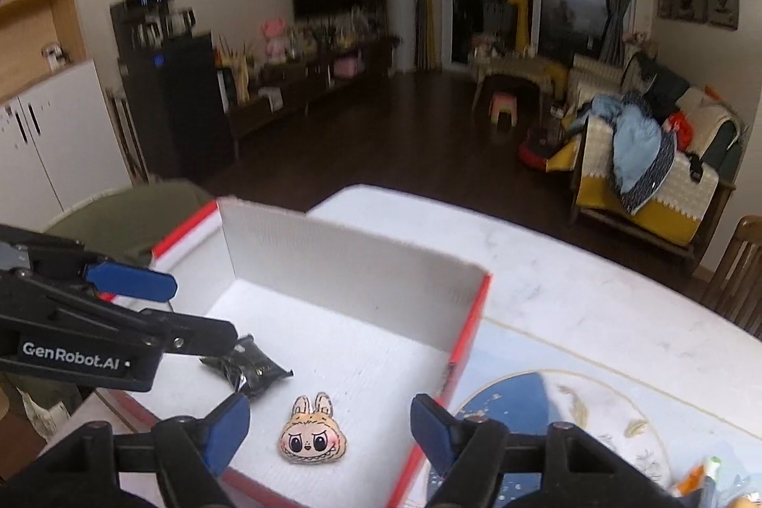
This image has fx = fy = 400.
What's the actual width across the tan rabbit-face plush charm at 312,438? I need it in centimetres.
4.6 centimetres.
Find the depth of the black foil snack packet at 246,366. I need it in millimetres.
337 millimetres.
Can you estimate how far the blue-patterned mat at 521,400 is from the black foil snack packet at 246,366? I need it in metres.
0.253 metres.
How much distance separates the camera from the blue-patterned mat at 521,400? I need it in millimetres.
330 millimetres.
